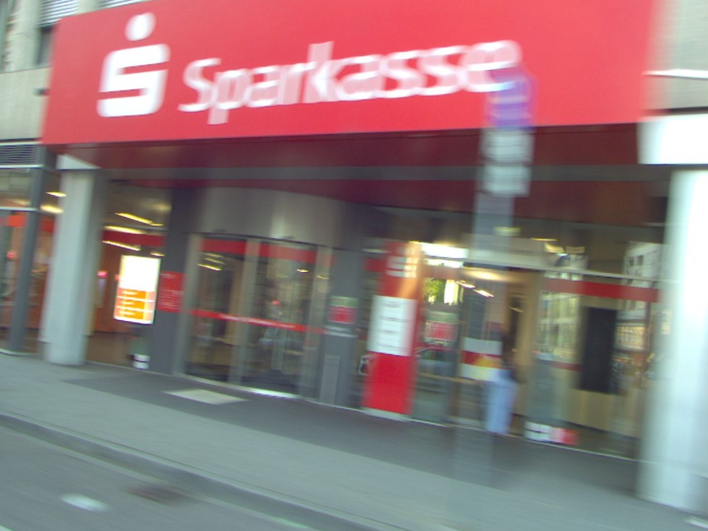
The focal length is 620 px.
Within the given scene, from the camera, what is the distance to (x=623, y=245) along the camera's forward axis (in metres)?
11.7

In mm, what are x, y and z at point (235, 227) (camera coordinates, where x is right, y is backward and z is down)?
(-2044, -10502, -625)

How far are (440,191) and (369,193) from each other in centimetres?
121

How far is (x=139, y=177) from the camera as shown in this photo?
419 inches

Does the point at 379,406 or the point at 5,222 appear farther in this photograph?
the point at 5,222

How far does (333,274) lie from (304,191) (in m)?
1.44

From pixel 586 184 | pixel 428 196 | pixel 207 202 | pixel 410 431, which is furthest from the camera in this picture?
pixel 207 202

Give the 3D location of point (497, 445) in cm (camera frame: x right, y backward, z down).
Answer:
(201, -894, 247)

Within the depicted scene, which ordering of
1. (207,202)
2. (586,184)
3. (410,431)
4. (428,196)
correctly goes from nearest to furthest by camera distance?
(586,184), (410,431), (428,196), (207,202)

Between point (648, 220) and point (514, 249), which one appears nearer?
point (648, 220)

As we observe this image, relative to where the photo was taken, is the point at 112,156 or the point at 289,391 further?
the point at 289,391

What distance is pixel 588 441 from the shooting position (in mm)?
11286

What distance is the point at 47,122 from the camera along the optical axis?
9.30 metres

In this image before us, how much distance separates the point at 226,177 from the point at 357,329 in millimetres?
3264

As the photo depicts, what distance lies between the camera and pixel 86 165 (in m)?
10.3

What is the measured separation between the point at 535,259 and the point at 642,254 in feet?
10.9

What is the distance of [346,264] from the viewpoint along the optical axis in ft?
34.9

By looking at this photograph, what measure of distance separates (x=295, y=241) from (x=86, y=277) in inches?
154

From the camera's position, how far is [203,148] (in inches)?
328

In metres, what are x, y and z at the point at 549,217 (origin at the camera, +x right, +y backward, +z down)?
(2.99, -10.09, -0.70)

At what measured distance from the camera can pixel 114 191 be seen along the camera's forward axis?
12166 millimetres

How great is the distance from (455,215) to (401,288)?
5.29ft

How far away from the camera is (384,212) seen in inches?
440
